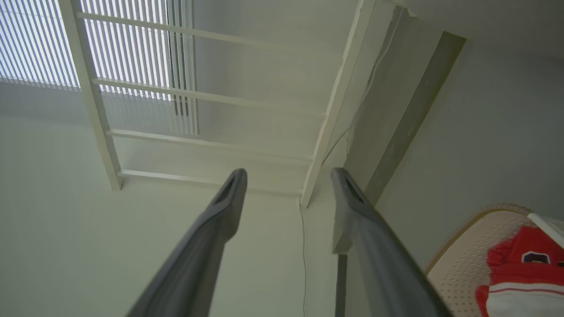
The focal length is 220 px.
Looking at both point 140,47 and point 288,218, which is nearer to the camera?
point 140,47

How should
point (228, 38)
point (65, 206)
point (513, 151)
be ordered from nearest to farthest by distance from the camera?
point (513, 151)
point (228, 38)
point (65, 206)

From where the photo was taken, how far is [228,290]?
90.0cm

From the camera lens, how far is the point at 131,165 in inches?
36.87

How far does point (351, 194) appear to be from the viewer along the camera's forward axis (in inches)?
3.55

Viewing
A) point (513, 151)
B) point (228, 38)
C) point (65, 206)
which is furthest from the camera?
point (65, 206)

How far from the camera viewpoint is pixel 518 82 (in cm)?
39.8

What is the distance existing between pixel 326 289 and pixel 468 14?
3.496 ft

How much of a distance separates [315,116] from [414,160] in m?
0.352

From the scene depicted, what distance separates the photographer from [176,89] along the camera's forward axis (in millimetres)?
721

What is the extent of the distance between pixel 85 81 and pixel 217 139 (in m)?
0.521

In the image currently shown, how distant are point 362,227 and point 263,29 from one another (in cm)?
92.5

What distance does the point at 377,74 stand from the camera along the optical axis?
2.655ft

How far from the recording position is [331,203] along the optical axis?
1.051 metres

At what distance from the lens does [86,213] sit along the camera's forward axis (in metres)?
0.880

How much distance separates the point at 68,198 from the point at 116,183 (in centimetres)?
21.2

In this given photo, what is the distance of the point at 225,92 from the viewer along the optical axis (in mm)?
956

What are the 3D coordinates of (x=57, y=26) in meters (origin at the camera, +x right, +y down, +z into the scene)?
(-0.922, -0.542, 0.816)

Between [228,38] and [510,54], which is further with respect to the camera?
[228,38]

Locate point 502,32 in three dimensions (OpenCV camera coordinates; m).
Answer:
(0.244, -0.139, 0.223)

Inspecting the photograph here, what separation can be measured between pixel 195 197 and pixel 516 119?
1.049 meters

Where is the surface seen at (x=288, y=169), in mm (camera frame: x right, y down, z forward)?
(31, 55, 1048)

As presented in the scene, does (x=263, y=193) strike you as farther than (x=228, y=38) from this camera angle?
Yes
